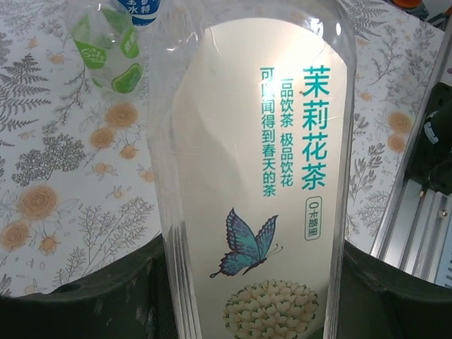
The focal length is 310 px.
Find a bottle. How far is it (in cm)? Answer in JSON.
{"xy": [105, 36], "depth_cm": 33.3}
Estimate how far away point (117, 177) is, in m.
0.38
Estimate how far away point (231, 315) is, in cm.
9.1
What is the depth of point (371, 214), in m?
0.41
